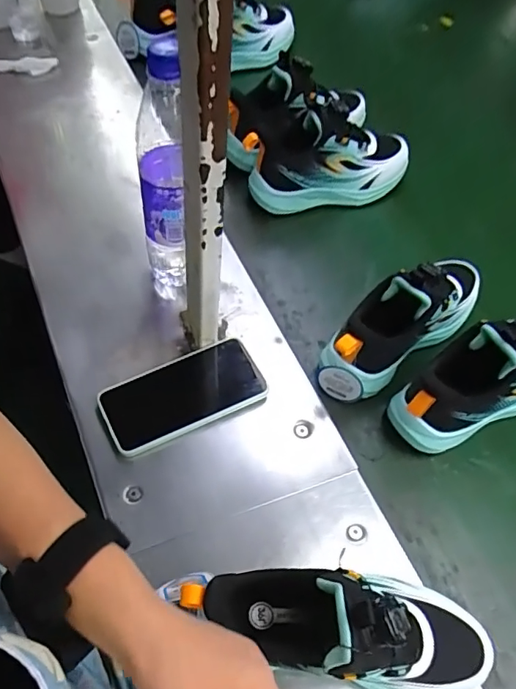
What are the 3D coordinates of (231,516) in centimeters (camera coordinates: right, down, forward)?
(-2.5, 15.9, 43.8)

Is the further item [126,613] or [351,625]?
[351,625]

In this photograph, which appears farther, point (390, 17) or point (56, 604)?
point (390, 17)

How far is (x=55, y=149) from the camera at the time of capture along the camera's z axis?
28.58 inches

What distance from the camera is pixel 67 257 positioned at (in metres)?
0.612

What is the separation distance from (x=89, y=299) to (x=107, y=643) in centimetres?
42.0

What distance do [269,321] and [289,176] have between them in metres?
0.202

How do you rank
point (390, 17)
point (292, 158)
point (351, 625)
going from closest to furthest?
point (351, 625)
point (292, 158)
point (390, 17)

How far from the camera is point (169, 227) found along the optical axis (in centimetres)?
52.0

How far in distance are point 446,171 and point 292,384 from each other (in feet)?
1.360

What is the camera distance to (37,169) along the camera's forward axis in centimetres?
71.9

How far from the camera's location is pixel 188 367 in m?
0.511

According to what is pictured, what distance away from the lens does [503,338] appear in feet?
1.481

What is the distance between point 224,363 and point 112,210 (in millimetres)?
275

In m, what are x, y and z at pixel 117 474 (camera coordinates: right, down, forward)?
(-0.134, 0.124, 0.448)

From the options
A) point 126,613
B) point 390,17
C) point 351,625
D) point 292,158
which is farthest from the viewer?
point 390,17

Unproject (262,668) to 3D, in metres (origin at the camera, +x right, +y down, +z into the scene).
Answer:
(0.002, 0.176, 0.248)

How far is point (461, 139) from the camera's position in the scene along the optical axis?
805 mm

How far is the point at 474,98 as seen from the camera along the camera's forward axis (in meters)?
0.854

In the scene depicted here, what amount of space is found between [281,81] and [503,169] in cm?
34.0

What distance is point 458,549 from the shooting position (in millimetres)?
458

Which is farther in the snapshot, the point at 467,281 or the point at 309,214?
the point at 309,214

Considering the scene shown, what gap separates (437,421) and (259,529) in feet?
0.628
